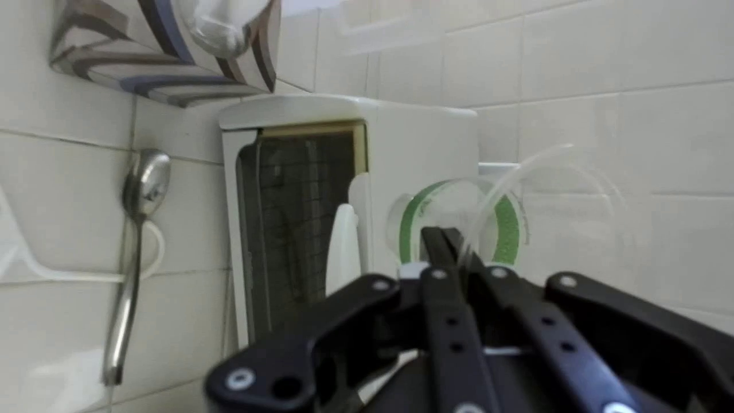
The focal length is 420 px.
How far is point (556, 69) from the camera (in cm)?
49.8
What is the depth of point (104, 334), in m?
0.36
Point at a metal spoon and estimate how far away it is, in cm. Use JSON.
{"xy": [149, 175], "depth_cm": 36.7}
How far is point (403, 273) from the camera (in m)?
0.14
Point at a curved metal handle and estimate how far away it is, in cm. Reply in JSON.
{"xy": [118, 340], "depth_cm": 36.7}
